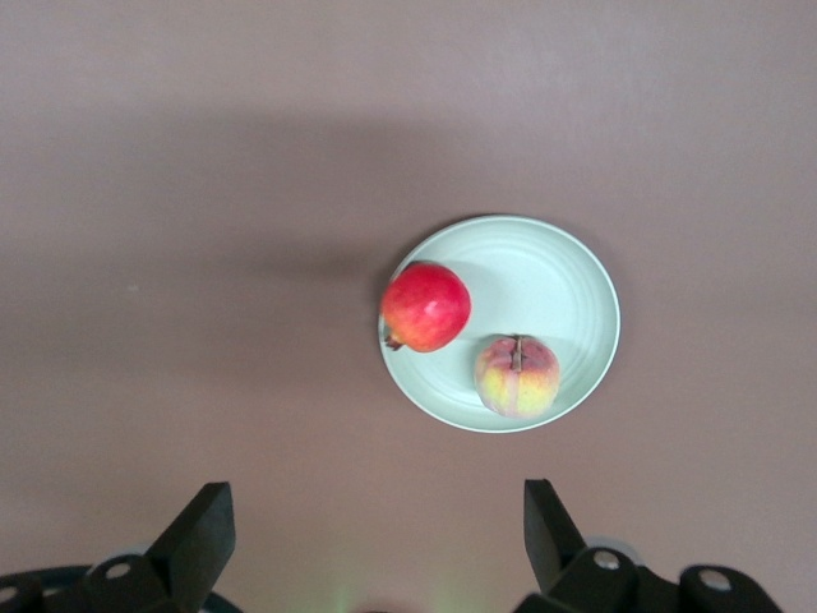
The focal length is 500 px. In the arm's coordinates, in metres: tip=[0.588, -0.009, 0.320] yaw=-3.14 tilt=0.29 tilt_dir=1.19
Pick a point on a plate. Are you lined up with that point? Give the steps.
Plate: pixel (538, 284)
Going straight down, the gripper lands at: (433, 245)
Gap right in the picture ~ 0.099 m
Gap up in the picture ~ -0.037 m
Picture right, in the arm's axes = (cos(yaw), sin(yaw)) = (cos(-3.14), sin(-3.14)) = (-1.000, -0.002)
Picture up, in the arm's axes = (-sin(yaw), cos(yaw)) = (0.002, -1.000)
Move = gap right * picture right + gap up * picture up = 0.099 * (-1.000, -0.002) + (-0.037) * (0.002, -1.000) = (-0.099, 0.037) m
Goal = tip + move = (0.588, -0.009) + (-0.099, 0.037) = (0.489, 0.028) m
Distance to move = sqrt((-0.099)**2 + 0.037**2) = 0.106 m
Lined up (within 0.02 m)? 0.106 >= 0.02, so no
